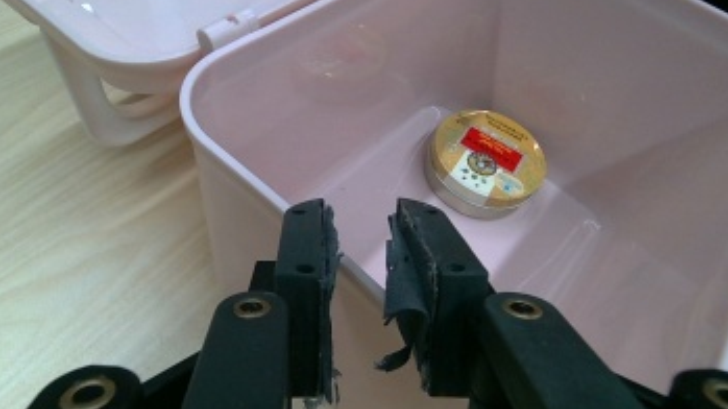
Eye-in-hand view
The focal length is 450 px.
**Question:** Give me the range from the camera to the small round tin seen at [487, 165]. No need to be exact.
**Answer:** 266 mm.

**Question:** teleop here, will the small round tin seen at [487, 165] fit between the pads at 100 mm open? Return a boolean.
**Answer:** True

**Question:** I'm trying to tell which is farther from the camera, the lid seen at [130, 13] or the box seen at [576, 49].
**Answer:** The box.

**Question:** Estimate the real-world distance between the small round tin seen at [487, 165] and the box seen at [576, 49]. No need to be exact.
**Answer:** 76 mm.

